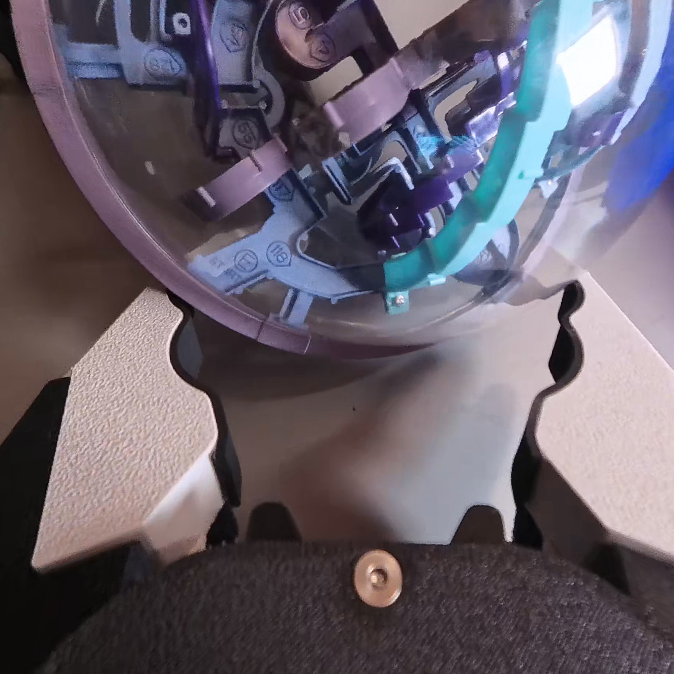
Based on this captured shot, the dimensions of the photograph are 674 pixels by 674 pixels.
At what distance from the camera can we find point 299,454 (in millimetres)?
154

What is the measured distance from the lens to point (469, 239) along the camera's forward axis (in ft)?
0.25

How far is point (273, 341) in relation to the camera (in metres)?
0.11

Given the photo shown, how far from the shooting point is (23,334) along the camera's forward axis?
0.17m

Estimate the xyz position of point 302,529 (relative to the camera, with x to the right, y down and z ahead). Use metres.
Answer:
(-0.010, 0.062, 0.146)

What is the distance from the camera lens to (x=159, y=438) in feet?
0.25

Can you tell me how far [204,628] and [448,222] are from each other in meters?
0.07

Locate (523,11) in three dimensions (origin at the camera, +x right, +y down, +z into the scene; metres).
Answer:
(0.030, -0.053, 0.058)

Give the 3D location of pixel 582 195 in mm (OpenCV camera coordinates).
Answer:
(50, -29, 75)

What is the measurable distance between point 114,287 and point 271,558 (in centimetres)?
15.1

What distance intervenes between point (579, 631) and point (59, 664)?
56mm

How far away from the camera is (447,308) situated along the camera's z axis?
0.10 metres

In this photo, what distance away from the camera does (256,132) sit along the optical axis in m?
0.08

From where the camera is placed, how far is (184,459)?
0.239ft

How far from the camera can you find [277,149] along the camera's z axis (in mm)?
85

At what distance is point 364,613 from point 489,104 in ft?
0.26
